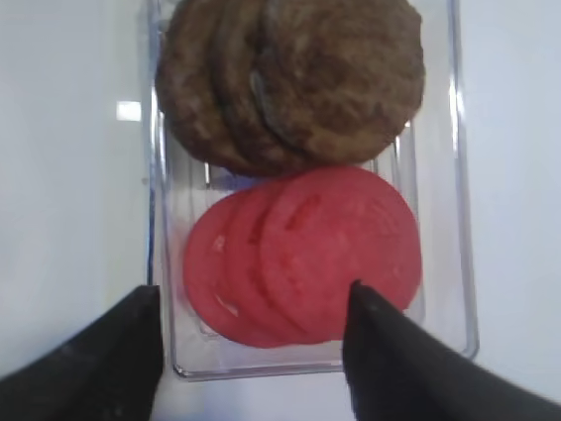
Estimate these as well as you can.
> whats the distance to the tomato slices at <305, 254> from the gripper fingers
Report lengths in millimetres.
116
